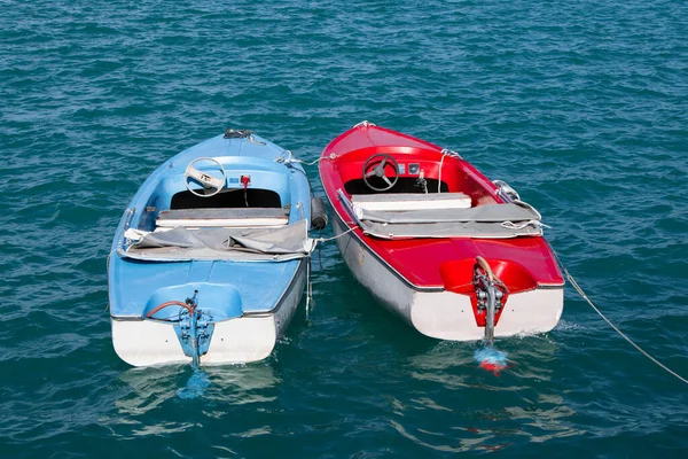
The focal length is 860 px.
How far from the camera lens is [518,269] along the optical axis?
40.2 feet

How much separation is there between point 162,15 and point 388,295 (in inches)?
778

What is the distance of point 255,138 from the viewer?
17.4 metres

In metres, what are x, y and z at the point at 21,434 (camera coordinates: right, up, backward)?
(-3.99, -2.53, -10.61)

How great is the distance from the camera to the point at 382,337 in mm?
12789

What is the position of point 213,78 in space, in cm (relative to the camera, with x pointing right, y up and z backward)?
(-369, 428, -2436)

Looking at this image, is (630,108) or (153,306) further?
(630,108)

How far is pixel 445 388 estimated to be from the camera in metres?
11.5

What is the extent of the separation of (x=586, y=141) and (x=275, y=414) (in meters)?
12.3

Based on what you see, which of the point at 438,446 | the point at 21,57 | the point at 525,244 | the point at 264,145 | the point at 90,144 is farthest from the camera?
the point at 21,57

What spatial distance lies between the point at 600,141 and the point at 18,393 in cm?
1432

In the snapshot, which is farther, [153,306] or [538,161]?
[538,161]

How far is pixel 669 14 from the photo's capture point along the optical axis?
3002cm

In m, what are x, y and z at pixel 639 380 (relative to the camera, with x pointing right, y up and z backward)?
(4.02, -2.05, -11.70)

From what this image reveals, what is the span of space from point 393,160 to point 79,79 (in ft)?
38.6

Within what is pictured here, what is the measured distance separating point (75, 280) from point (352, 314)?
484 centimetres

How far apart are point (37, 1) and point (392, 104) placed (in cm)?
1515

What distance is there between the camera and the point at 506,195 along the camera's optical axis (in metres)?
14.5

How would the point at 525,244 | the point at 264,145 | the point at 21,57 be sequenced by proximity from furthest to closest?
the point at 21,57, the point at 264,145, the point at 525,244

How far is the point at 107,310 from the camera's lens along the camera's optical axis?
44.9ft

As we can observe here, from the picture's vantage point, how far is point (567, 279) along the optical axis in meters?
14.3

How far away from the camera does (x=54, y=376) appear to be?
11914 millimetres

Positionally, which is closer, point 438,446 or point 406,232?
point 438,446
